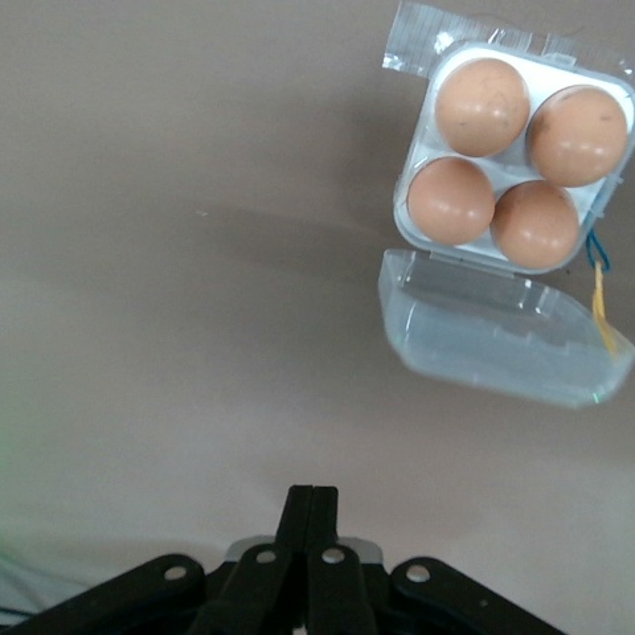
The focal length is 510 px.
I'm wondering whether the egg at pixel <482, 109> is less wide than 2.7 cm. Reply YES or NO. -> NO
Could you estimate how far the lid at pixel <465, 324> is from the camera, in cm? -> Maybe 24.8 cm.
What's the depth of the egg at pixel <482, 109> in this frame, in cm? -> Approximately 22.0 cm.
